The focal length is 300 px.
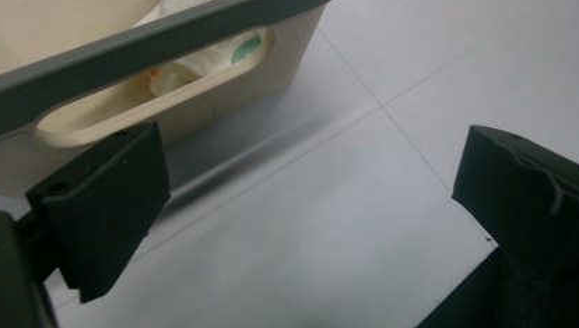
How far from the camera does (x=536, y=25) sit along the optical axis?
9.61 inches

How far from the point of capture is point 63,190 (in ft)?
0.189

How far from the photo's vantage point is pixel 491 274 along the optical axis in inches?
6.62

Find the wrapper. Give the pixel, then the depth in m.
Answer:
(225, 53), 0.143 m

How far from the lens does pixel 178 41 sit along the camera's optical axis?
90 millimetres

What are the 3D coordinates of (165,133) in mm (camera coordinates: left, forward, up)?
(60, 146, 15)

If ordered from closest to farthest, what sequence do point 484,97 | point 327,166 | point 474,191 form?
point 474,191 < point 327,166 < point 484,97

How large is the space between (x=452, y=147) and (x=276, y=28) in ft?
0.463

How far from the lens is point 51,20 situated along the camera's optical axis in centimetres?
17.6

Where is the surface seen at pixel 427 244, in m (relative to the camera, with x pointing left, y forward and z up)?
(-0.077, 0.169, -0.045)

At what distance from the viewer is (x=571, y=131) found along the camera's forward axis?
21.3 centimetres

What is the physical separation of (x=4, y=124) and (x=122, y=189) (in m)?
0.039

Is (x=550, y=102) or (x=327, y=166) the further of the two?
(x=550, y=102)

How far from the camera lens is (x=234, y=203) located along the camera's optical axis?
161mm

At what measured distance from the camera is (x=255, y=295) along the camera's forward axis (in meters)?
0.147

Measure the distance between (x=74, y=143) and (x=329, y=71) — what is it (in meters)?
0.147

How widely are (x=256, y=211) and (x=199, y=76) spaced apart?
73 mm

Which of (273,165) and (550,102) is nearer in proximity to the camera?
(273,165)
